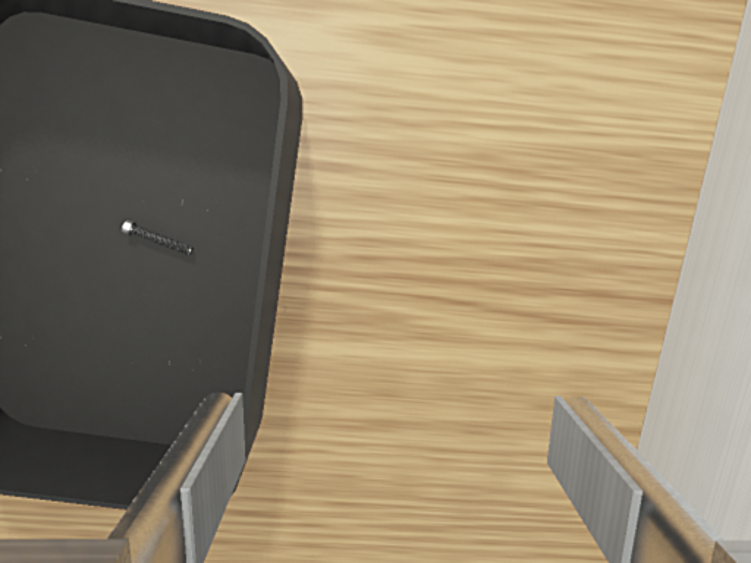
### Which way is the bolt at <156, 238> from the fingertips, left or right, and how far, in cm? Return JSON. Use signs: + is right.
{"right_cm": -9.5}

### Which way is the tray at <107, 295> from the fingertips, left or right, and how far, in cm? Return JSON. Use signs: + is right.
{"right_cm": -12.1}

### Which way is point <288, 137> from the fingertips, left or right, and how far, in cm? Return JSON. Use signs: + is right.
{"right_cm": -3.5}

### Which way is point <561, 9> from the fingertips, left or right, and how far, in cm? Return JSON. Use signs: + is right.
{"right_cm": 7.1}

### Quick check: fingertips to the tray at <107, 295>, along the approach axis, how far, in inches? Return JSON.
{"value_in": 3.6}

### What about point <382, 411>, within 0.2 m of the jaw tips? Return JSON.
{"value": true}

